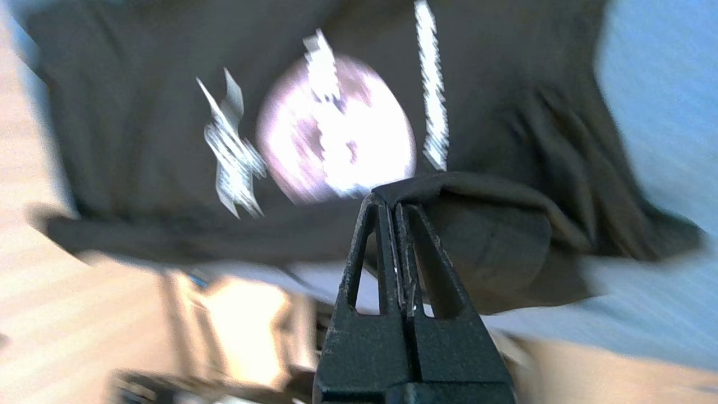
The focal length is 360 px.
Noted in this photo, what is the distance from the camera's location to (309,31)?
26.9cm

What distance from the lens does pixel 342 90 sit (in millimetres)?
271

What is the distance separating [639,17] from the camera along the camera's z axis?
0.19m

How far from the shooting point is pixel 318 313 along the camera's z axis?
795 mm

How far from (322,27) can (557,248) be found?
22.0cm

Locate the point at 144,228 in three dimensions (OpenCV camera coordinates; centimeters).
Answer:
(-25.2, 2.7, 42.3)

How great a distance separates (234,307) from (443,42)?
1.33 metres

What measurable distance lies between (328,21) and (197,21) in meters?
0.14

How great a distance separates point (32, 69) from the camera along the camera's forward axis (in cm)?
43.5

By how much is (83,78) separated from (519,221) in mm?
469

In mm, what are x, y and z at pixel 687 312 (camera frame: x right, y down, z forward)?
(193, 63, 212)

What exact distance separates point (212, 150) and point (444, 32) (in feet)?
0.75

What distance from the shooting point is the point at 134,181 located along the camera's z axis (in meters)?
0.41

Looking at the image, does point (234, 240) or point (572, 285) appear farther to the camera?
point (234, 240)

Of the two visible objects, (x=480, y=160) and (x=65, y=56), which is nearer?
(x=480, y=160)

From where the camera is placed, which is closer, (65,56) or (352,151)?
(352,151)

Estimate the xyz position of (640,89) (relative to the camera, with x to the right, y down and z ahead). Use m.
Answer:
(0.153, -0.063, 0.196)

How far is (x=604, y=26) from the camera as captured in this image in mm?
195

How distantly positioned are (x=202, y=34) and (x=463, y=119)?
0.24 m

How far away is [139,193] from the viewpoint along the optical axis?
410mm

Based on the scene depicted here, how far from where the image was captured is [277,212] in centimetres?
33.0
